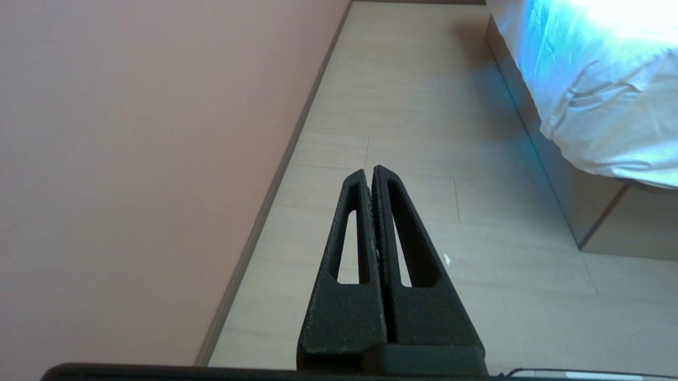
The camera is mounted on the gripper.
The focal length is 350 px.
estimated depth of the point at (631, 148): 65 cm
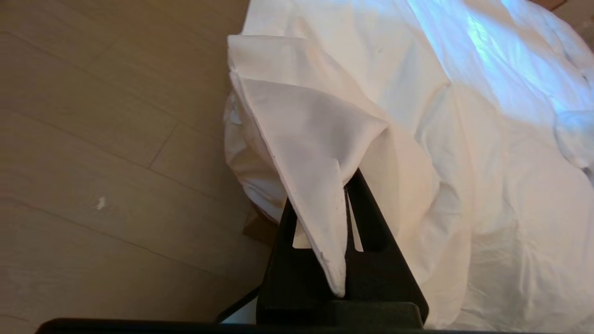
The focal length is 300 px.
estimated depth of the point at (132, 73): 92 cm
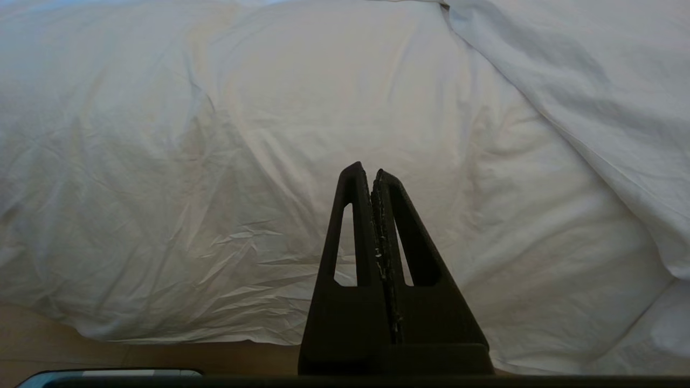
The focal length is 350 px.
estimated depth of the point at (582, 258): 36 cm
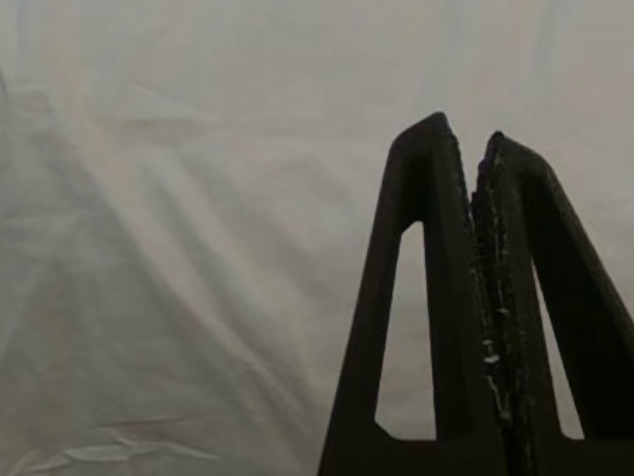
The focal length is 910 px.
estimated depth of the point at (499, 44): 33 cm
